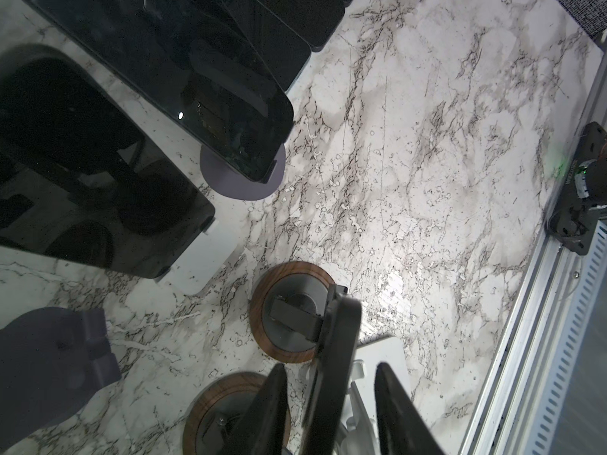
What's the z-distance of the phone stand at pixel (289, 291) from the camera? Close to 25.4 cm.
If you measured from the camera, would the spot at pixel (353, 203) or the spot at pixel (449, 47) be closer? That would be the spot at pixel (353, 203).
The spot at pixel (194, 29) nearer to the lens than the spot at pixel (146, 328)? (yes/no) Yes.
